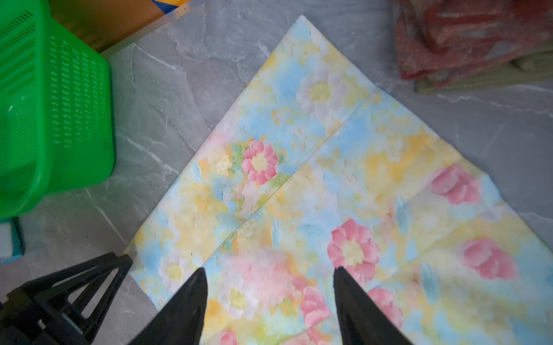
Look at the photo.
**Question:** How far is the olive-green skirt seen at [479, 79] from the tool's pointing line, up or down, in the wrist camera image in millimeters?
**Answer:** 76 mm up

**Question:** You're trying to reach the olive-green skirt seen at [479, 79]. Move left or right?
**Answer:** right

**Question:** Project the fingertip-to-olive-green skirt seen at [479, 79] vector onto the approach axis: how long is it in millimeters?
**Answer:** about 110 mm

